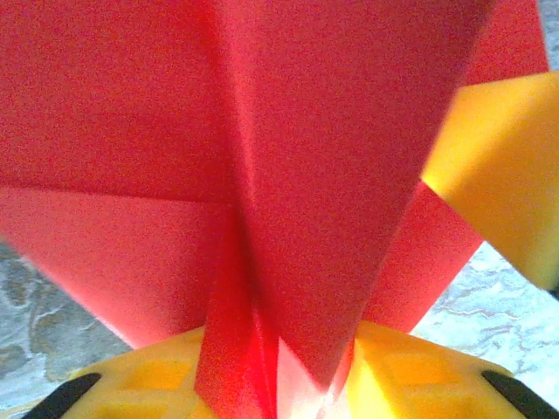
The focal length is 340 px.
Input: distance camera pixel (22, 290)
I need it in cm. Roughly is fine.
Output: About 7 cm.
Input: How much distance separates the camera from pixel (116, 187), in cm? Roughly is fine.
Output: Estimated at 7 cm.
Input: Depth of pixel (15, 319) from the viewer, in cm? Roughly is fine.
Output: I'd estimate 7 cm.
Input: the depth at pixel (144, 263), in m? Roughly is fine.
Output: I'd estimate 0.07 m.
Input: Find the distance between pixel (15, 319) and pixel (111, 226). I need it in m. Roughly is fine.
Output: Roughly 0.03 m.
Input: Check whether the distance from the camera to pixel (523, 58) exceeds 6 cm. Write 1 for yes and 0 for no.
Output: 1
